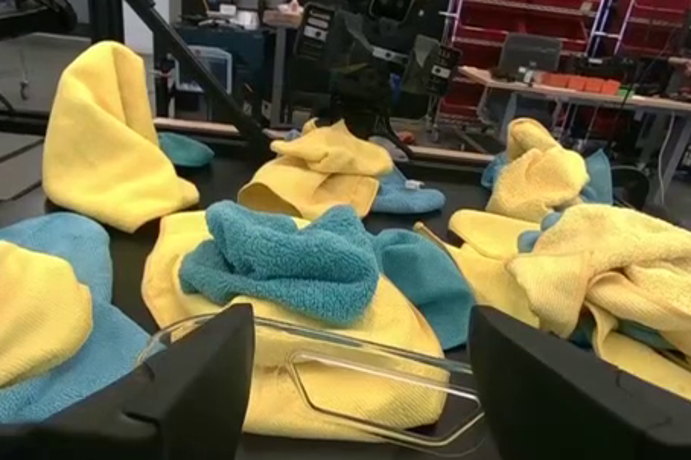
Q1. Would translating the gripper in the image's +x direction increase its horizontal distance from the teal towel at (305, 267)?
A1. Yep.

Q2. If the robot picked up the teal towel at (305, 267), which horizontal direction would it need to carry it to reach the yellow cloth at (111, 180)?
A2. Left.

Q3. In this photo, which way must the teal towel at (305, 267) travel vertically to reach the yellow cloth at (111, 180): up or down?
A3. Up.

